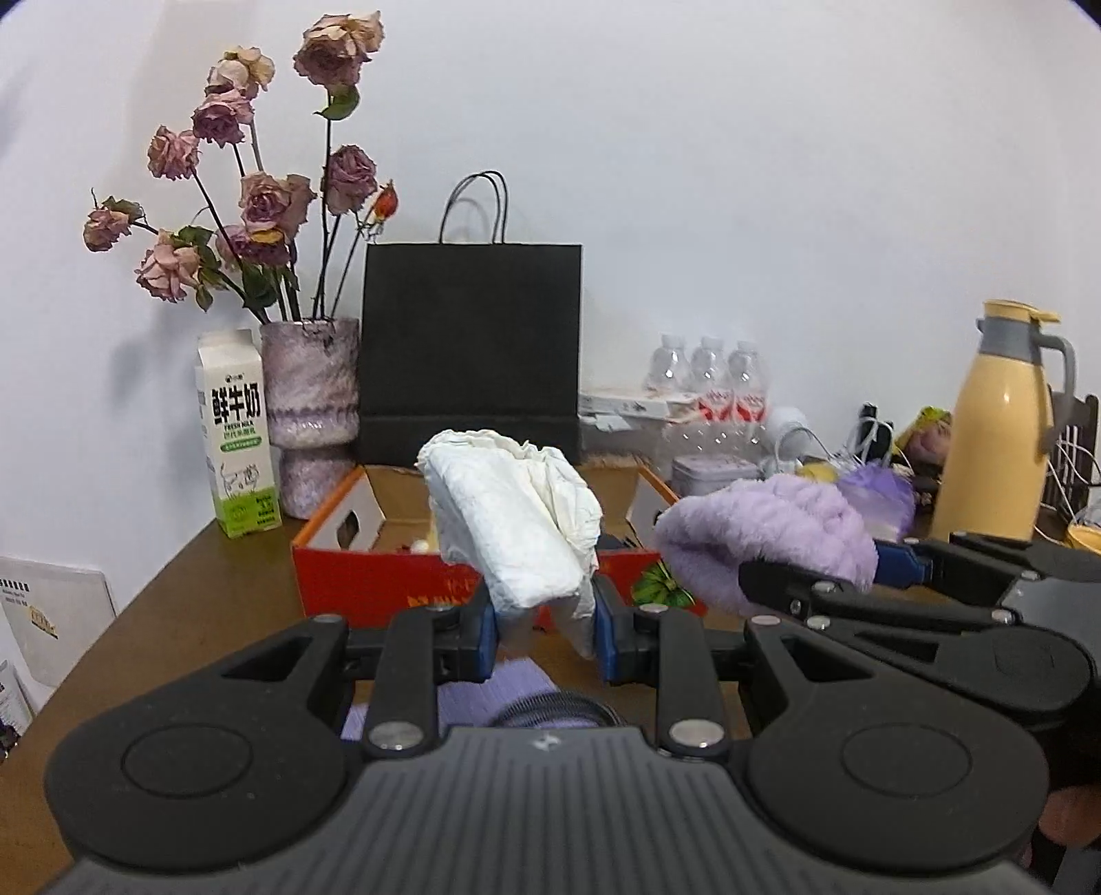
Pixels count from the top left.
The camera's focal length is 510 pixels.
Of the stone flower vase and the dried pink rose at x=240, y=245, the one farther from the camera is the stone flower vase.
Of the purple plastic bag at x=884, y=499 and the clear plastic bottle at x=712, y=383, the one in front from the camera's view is the purple plastic bag.
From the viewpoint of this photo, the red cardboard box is 348 mm away.
